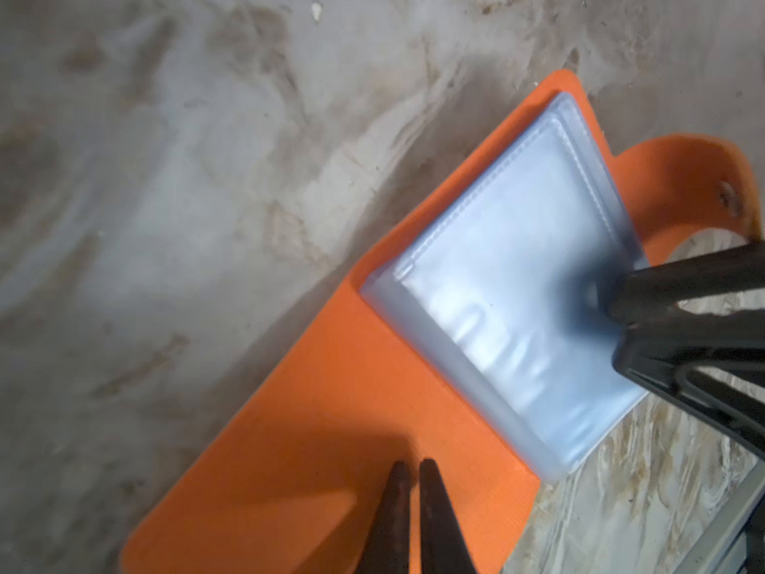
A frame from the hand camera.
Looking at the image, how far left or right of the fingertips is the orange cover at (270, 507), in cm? Left 3.3 cm.
